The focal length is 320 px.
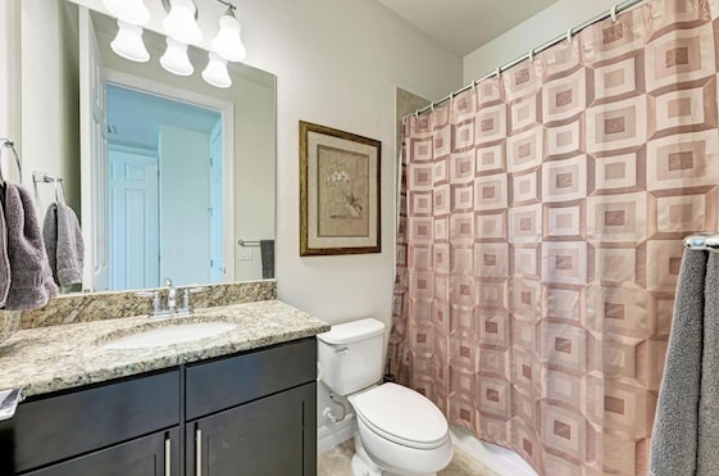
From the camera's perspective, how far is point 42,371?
76 centimetres

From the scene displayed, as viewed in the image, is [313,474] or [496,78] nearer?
[313,474]

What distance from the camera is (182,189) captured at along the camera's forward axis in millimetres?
1431

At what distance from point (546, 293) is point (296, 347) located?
104 centimetres

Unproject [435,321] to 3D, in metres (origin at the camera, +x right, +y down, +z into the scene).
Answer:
(0.45, 0.50, 1.89)

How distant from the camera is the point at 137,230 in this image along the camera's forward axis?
4.27 feet

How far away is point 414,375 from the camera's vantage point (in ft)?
6.56

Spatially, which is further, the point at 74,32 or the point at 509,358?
the point at 509,358

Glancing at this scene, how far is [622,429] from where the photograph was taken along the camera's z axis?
113cm

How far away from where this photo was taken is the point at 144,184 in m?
1.33

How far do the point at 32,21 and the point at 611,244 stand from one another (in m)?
2.15

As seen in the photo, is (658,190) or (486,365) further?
(486,365)

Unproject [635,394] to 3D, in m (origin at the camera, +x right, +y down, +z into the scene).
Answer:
(0.96, 0.55, 1.10)

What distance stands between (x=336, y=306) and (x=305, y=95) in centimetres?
115

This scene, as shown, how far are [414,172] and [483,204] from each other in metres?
0.57

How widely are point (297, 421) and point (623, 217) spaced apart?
1362 millimetres

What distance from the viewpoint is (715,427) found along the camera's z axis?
546 mm

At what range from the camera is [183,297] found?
1.31 m

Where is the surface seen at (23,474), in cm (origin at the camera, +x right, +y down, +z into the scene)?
(-76, 53, 71)

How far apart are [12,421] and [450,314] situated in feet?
5.53

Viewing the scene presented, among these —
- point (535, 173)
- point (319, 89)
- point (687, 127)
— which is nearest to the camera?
point (687, 127)

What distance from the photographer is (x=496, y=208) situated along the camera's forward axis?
5.12 ft

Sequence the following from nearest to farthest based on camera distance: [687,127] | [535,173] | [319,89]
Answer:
[687,127] → [535,173] → [319,89]
